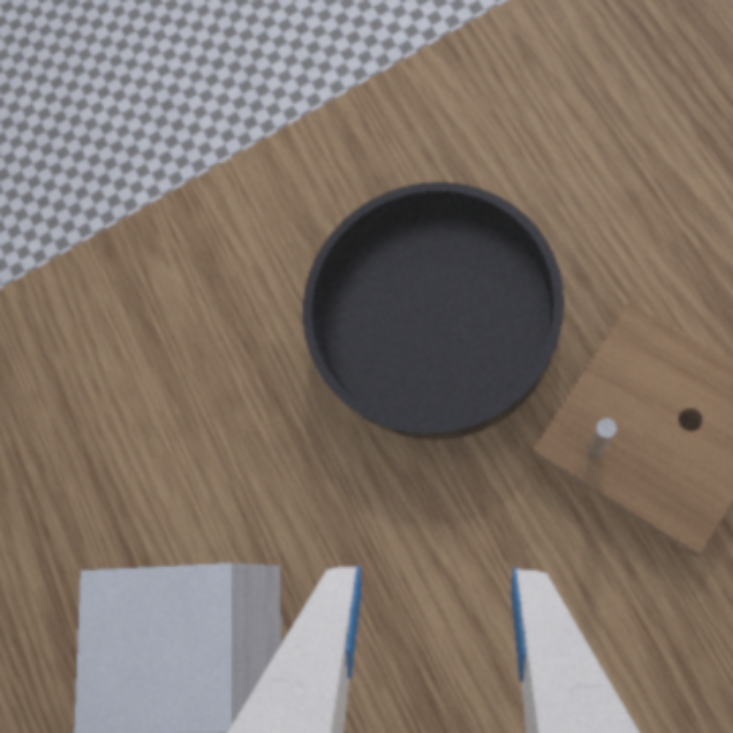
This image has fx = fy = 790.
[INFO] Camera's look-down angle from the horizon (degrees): 71
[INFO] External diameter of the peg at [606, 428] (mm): 6
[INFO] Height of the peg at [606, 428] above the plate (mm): 42
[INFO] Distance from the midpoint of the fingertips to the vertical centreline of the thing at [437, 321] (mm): 99
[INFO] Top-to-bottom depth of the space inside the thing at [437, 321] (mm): 16
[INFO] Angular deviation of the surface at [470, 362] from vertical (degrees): 90
